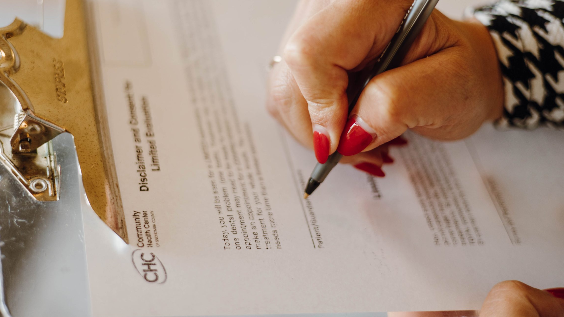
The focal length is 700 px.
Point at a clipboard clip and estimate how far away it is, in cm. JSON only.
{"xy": [44, 107], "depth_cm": 31.0}
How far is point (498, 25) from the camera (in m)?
0.37
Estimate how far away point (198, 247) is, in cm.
29.8
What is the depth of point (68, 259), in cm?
29.1
